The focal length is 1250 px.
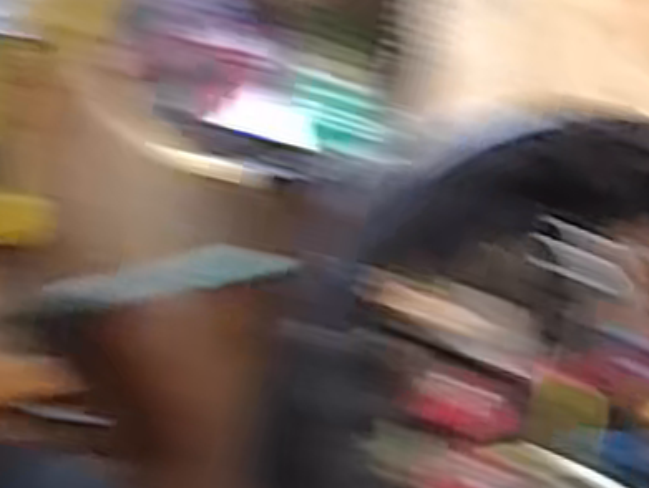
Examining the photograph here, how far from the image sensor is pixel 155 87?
0.957 metres

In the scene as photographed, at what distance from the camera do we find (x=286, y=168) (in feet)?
3.142

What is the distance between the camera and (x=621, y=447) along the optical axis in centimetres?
53.0

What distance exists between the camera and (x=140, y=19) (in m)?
0.972

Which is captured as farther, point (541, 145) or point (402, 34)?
point (402, 34)

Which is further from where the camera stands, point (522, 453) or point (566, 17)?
point (566, 17)

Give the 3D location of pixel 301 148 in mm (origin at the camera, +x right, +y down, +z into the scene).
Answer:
(-18, -75, 986)

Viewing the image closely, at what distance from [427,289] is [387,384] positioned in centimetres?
5.2

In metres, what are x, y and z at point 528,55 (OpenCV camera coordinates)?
(0.217, -0.200, 1.326)

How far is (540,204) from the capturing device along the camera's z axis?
1.862ft

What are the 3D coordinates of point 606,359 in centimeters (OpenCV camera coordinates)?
(12.3, 5.0, 54.1)

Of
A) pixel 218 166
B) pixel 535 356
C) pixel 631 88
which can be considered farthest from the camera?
pixel 631 88

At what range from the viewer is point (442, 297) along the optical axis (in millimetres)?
570

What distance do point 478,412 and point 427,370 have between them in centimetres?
2.9

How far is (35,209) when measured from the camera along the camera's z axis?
0.425m

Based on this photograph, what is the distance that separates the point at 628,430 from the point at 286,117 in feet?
1.714

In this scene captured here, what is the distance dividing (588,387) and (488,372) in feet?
0.144

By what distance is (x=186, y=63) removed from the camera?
0.981 metres

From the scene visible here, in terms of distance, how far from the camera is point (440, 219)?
58.6cm

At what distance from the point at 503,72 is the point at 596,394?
2.733 ft

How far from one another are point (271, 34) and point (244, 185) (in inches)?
6.25

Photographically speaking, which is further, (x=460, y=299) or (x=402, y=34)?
(x=402, y=34)

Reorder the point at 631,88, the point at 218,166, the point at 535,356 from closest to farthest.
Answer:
1. the point at 535,356
2. the point at 218,166
3. the point at 631,88
